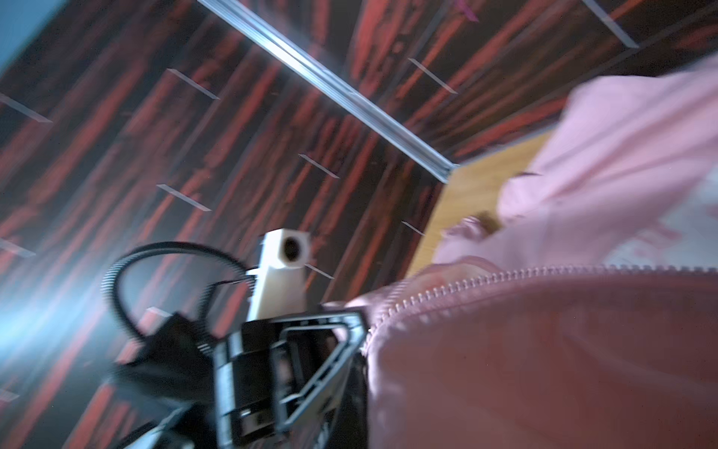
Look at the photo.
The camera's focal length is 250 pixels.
(1) Is the spot at pixel [627, 159] nearer the camera than the spot at pixel [219, 124] is?
Solution: yes
(2) distance camera the spot at pixel [339, 230]
Give it in cm.
Solution: about 68.2 centimetres
(3) How far away does the spot at pixel [114, 132] sit from the point where this was shot? Give it in cm.
Solution: about 54.2 centimetres
(4) depth from camera for the spot at pixel [82, 133]
Give it in cm.
Solution: about 52.6 centimetres
(5) Estimate the camera's range to the spot at pixel [381, 144]. Give it in cm.
Solution: about 73.2 centimetres
(6) Find out if the spot at pixel [354, 116] is farther than 30 centimetres from the camera
Solution: yes
